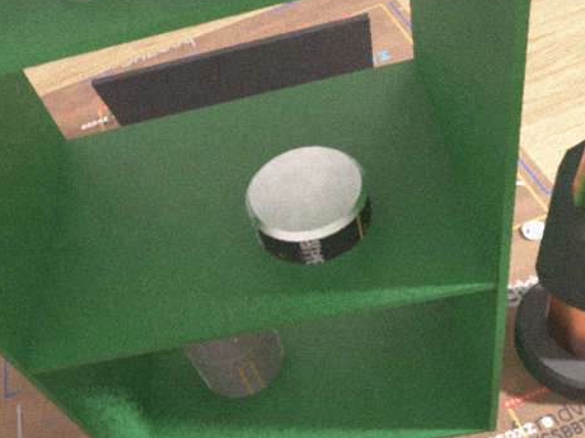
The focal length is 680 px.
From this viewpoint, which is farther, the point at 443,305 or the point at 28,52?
the point at 443,305

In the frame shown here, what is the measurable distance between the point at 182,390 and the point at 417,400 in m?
0.233

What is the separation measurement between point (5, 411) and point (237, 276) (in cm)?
40.3

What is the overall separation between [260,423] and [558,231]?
13.02 inches

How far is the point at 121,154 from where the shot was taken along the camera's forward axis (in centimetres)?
57.4

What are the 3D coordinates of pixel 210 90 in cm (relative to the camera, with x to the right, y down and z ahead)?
(-9.5, -14.8, 77.2)

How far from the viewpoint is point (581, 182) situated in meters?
0.468

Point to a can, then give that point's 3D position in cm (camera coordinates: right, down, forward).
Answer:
(309, 205), at (1.1, -0.9, 45.1)

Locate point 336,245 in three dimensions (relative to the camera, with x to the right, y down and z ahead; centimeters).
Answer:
(2.9, 1.8, 44.8)

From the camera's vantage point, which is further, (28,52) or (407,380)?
(407,380)

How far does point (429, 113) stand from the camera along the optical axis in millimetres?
532

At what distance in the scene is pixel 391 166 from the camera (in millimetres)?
505

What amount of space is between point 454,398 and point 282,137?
11.38 inches

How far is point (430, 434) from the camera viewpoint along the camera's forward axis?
2.012 feet

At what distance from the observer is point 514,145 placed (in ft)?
1.101

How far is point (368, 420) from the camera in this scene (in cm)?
63.1

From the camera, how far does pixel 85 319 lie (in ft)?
1.544
